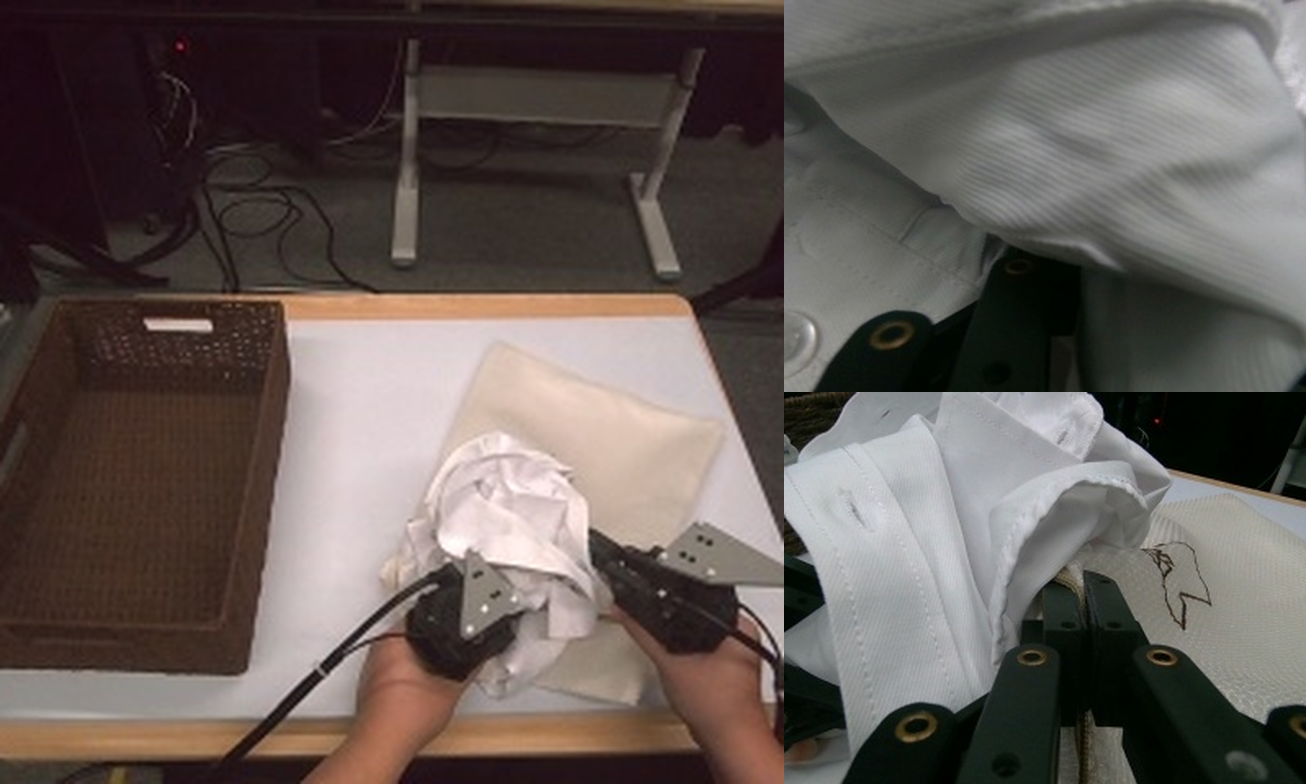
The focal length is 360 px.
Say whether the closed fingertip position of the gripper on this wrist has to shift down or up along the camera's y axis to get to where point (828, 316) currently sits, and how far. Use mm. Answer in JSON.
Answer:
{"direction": "down", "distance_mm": 29}

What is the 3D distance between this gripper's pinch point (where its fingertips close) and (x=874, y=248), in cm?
7.4

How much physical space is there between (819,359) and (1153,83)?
0.11m

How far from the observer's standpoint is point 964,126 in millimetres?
70

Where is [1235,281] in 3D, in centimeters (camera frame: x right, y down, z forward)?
(3.2, 1.5, 5.8)

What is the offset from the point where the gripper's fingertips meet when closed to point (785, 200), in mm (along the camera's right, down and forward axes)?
(-102, -6, 9)

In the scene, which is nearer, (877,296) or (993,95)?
(993,95)

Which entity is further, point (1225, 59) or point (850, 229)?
point (850, 229)

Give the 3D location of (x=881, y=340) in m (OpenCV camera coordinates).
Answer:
(-0.028, 0.025, 0.063)

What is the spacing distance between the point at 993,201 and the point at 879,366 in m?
0.03

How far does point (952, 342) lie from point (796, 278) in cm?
7.6

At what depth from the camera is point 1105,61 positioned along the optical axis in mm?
68

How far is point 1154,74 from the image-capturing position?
6.6 cm

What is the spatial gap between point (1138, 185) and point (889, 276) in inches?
3.61

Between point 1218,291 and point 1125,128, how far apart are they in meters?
0.03

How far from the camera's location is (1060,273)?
7.4 cm

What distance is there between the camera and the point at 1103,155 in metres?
0.06

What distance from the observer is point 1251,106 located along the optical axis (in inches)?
2.53

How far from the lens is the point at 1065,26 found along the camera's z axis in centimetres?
6.8

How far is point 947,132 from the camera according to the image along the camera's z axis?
0.07 metres

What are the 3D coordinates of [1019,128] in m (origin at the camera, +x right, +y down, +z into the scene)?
(-0.005, -0.013, 0.067)

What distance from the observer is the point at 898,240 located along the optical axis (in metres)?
0.12

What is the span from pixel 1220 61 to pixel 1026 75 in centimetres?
3.7

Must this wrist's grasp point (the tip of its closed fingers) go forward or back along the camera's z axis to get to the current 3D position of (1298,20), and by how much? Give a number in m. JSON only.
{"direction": "forward", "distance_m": 0.049}
